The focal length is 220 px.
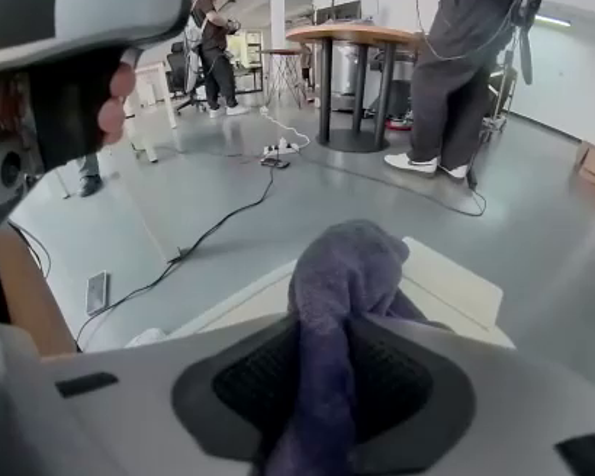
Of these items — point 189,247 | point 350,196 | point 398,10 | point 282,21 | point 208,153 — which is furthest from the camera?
point 282,21

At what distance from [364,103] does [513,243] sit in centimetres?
181.7

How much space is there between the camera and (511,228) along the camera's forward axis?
0.718 m

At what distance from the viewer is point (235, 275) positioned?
66.9 centimetres

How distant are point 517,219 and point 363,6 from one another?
12.427ft

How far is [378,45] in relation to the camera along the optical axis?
1.123 m

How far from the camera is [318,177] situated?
1094 mm

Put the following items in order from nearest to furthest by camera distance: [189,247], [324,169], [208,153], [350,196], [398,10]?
1. [189,247]
2. [350,196]
3. [324,169]
4. [208,153]
5. [398,10]

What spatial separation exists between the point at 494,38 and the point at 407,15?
2986 millimetres

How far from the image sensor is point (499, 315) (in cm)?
48.1

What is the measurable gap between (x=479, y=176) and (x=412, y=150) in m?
0.531

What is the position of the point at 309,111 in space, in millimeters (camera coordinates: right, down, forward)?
(125, -1521, 2348)

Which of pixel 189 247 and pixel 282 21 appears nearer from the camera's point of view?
pixel 189 247

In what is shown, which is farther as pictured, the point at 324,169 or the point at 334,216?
the point at 324,169

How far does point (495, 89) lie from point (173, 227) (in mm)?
2766

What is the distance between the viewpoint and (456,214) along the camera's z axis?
0.826 meters

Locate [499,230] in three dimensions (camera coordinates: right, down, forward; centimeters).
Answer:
(87.2, -0.5, 72.3)

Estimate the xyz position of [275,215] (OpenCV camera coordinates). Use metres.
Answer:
(-0.091, -0.089, 0.878)

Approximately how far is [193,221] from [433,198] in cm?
109.2

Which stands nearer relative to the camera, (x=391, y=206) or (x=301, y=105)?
(x=391, y=206)

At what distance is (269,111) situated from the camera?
2.414 metres

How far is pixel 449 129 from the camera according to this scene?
0.898 metres

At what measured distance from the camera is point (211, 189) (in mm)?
1062
